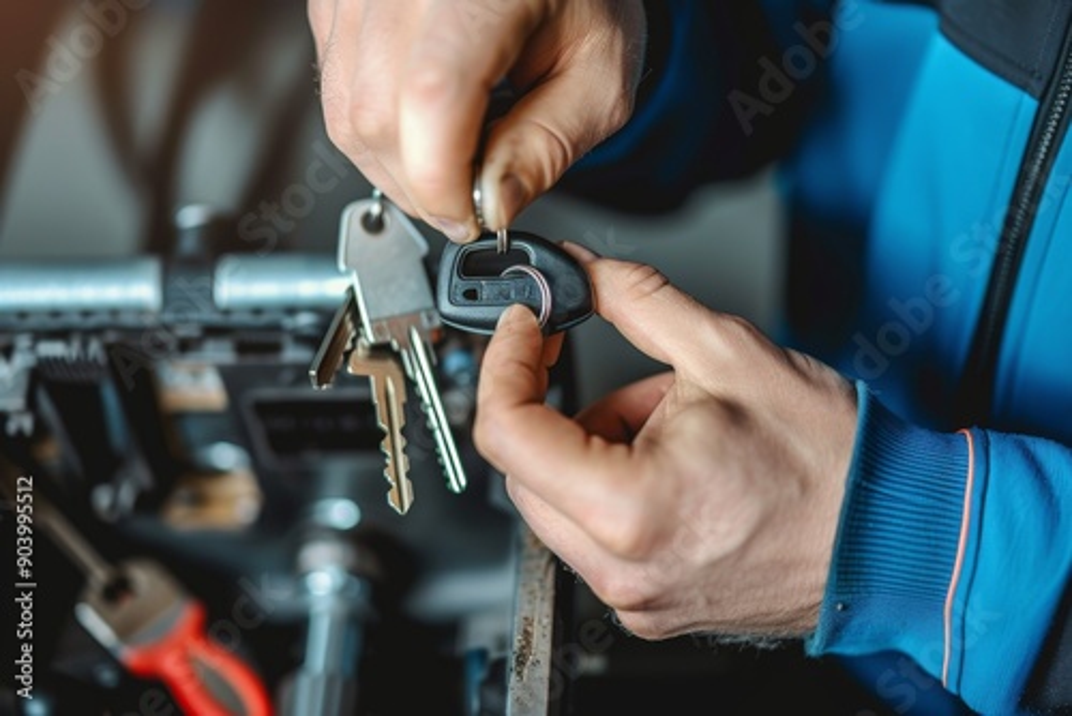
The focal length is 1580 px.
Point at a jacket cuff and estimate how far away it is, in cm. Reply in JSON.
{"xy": [895, 541], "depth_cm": 43.9}
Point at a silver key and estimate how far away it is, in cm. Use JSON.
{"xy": [399, 307], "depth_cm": 46.8}
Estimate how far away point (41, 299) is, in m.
0.51
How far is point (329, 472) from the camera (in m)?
0.54
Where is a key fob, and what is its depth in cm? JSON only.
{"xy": [511, 284], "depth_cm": 46.2}
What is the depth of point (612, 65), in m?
0.46
